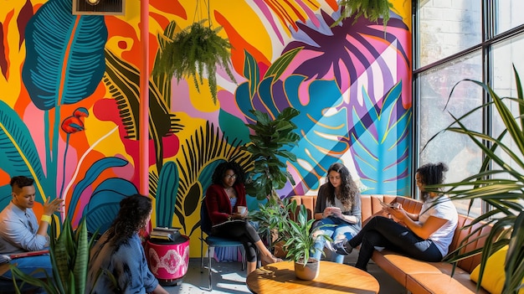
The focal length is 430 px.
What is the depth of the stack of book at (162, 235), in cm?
435.9
